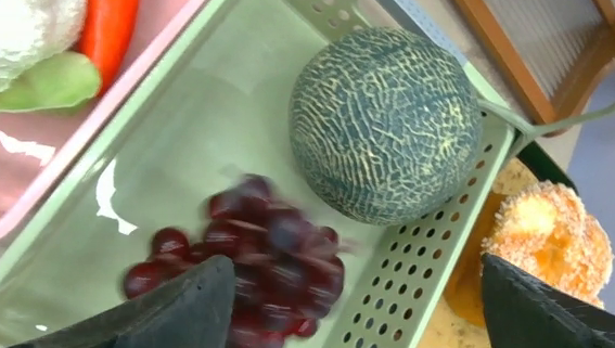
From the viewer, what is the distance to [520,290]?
10.8cm

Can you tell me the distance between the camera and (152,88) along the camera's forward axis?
0.223m

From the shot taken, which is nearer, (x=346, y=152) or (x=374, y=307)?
(x=346, y=152)

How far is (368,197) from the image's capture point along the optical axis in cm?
25.3

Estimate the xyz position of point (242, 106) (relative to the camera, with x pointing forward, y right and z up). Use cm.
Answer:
(32.4, -4.2, 4.5)

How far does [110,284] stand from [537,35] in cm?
44.0

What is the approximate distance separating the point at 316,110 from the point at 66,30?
0.123 m

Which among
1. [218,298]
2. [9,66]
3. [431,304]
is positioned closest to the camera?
[218,298]

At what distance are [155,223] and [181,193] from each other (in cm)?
2.4

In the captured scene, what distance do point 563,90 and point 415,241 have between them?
267 millimetres

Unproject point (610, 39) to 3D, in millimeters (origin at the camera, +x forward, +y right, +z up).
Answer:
(471, 324, 145)

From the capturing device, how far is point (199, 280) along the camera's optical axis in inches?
4.70

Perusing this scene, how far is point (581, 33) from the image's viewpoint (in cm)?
48.9

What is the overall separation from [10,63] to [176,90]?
0.102m

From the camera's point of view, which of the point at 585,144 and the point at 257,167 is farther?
the point at 585,144

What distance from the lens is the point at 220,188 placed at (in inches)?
12.42

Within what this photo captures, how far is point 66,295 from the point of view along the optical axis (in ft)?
0.909

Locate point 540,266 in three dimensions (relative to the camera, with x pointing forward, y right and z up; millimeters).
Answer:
(310, 163, -64)

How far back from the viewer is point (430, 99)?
9.56 inches

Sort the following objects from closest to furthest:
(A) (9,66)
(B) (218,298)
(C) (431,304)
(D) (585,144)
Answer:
(B) (218,298)
(A) (9,66)
(C) (431,304)
(D) (585,144)

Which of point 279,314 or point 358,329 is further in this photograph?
point 358,329

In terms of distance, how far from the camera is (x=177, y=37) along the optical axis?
0.751 ft

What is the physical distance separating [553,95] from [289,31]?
295mm
